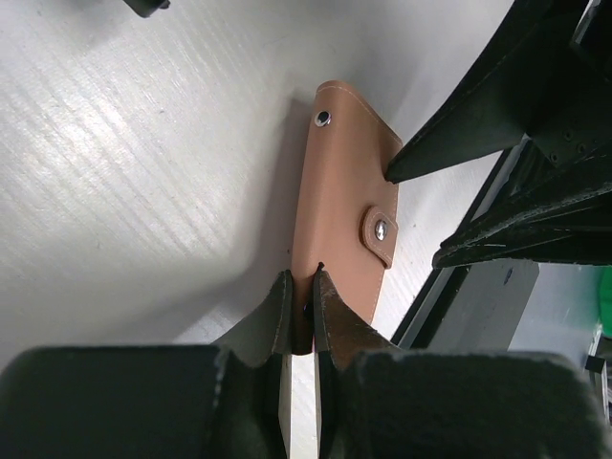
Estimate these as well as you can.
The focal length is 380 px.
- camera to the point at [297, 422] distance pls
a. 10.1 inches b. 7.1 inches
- b. 7.1 inches
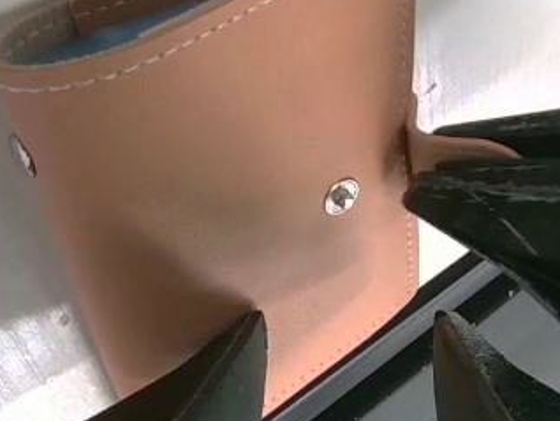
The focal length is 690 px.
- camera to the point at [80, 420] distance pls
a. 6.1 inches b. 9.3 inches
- a. 6.1 inches
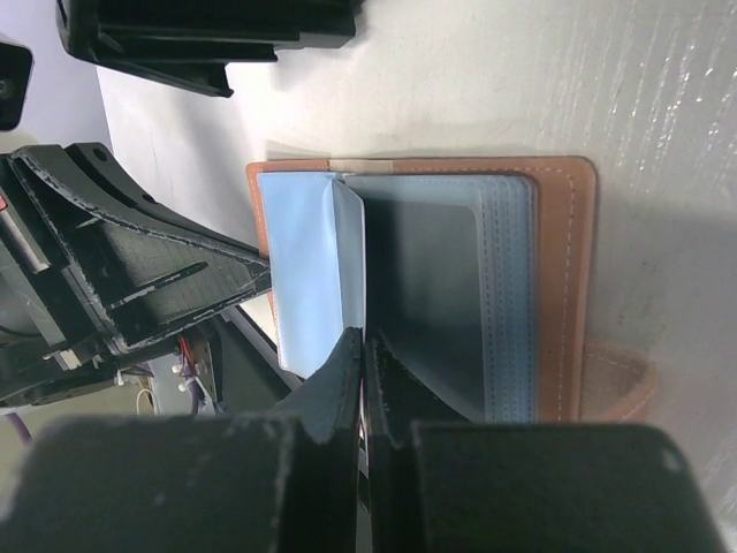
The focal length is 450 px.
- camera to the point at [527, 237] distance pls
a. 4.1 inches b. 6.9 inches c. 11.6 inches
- a. 4.1 inches
